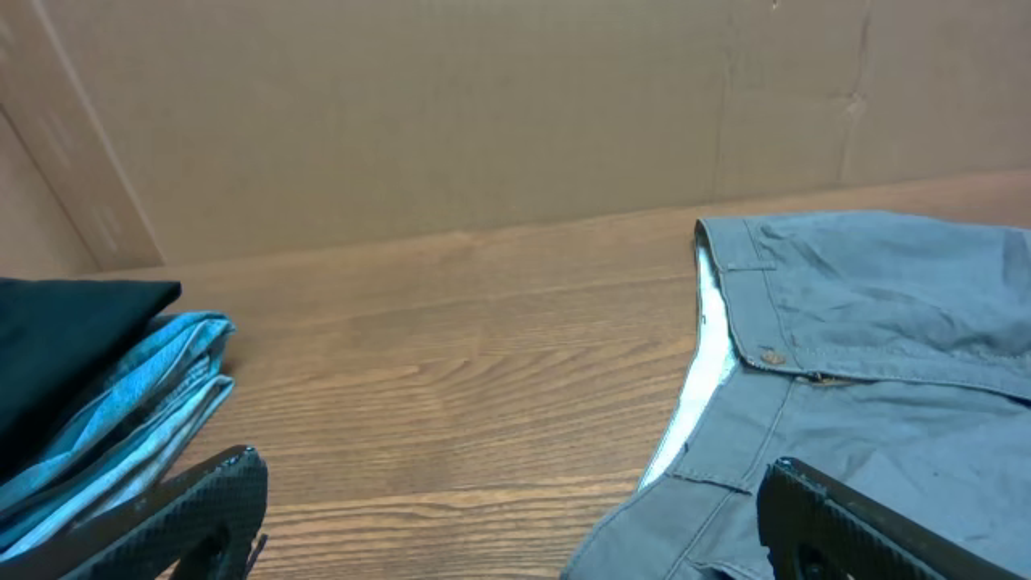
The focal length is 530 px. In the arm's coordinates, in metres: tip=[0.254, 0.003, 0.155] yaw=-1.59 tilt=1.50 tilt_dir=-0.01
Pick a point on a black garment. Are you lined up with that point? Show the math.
Black garment: pixel (73, 323)
Where the gripper would land if it went straight down: below the picture
Error right in the picture ≈ -0.288 m
Error up in the picture ≈ 0.203 m
Picture right, in the arm's axes = (cos(yaw), sin(yaw)) = (cos(-1.59), sin(-1.59)) = (-0.019, -1.000)
Picture up, in the arm's axes = (-sin(yaw), cos(yaw)) = (1.000, -0.019)
Move = error right × picture right + error up × picture up = -0.288 × (-0.019, -1.000) + 0.203 × (1.000, -0.019) = (0.208, 0.284) m
Goal = tip + move = (0.254, 0.003) + (0.208, 0.284) = (0.462, 0.287) m
Length of the move = √(0.208² + 0.284²) = 0.352 m
Lined up (within 0.02 m)? 0.352 ≥ 0.02, so no
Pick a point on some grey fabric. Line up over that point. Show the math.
Grey fabric: pixel (878, 298)
Where the gripper would land if it went straight down: below the picture
Error right in the picture ≈ 0.260 m
Error up in the picture ≈ 0.276 m
Picture right, in the arm's axes = (cos(yaw), sin(yaw)) = (cos(-1.59), sin(-1.59)) = (-0.019, -1.000)
Picture up, in the arm's axes = (-sin(yaw), cos(yaw)) = (1.000, -0.019)
Move = error right × picture right + error up × picture up = 0.260 × (-0.019, -1.000) + 0.276 × (1.000, -0.019) = (0.271, -0.265) m
Goal = tip + move = (0.254, 0.003) + (0.271, -0.265) = (0.525, -0.262) m
Length of the move = √(0.271² + (-0.265)²) = 0.379 m
Lined up before moving (within 0.02 m)? 0.379 ≥ 0.02, so no
